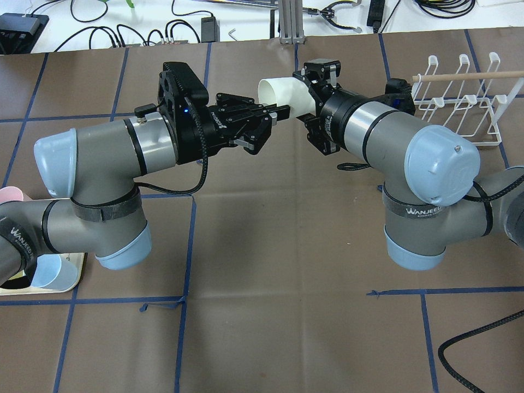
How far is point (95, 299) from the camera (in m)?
0.805
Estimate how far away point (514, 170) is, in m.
0.484
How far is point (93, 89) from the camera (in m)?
1.045
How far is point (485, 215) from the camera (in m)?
0.457
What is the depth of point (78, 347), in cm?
76.8
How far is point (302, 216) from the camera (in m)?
0.858
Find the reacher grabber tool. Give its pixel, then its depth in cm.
(328, 10), 121.6 cm
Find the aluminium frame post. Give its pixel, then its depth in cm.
(291, 30), 102.8 cm
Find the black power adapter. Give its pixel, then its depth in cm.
(377, 7), 120.7 cm
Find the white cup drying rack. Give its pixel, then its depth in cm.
(490, 117), 92.6 cm
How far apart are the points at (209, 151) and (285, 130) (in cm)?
45.8
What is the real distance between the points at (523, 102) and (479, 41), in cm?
21.7
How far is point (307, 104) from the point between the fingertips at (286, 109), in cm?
3.3
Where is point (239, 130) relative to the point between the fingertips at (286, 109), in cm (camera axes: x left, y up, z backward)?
6.3, -4.3, 6.2
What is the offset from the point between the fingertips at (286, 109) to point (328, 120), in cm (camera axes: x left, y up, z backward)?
-5.8, -3.2, 7.8
